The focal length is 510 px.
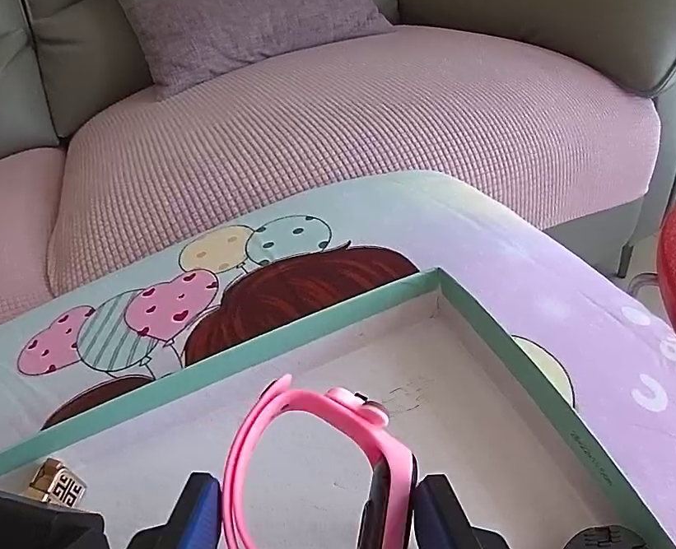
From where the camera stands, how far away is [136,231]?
1.385ft

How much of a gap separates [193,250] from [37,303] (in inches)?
7.02

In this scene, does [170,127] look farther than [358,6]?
No

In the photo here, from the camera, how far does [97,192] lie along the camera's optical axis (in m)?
0.478

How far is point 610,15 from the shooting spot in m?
0.604

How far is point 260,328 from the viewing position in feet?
0.897

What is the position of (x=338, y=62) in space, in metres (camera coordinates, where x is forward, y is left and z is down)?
(0.667, -0.003, -0.299)

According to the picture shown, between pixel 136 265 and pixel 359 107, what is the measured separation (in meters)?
0.295

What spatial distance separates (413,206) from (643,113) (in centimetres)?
49.7

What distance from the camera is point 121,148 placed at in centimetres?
54.9

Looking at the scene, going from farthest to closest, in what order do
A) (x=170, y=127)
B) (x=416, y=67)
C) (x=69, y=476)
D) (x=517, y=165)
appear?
(x=416, y=67) > (x=170, y=127) > (x=517, y=165) > (x=69, y=476)

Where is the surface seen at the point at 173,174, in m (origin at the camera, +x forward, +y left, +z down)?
(0.460, 0.154, -0.099)

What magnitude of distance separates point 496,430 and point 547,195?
0.426m

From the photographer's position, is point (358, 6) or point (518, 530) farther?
point (358, 6)

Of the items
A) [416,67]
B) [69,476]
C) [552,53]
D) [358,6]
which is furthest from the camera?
[358,6]

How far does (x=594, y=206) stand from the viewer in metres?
0.607

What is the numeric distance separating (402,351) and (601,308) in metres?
0.116

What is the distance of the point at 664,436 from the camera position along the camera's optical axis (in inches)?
7.12

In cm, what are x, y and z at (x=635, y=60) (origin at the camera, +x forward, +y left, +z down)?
(58.2, -41.5, -31.8)

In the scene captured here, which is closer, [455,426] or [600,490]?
[600,490]

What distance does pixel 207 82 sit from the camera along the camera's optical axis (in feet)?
2.252

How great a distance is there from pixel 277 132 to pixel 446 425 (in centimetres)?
36.5

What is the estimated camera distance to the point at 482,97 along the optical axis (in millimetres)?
537
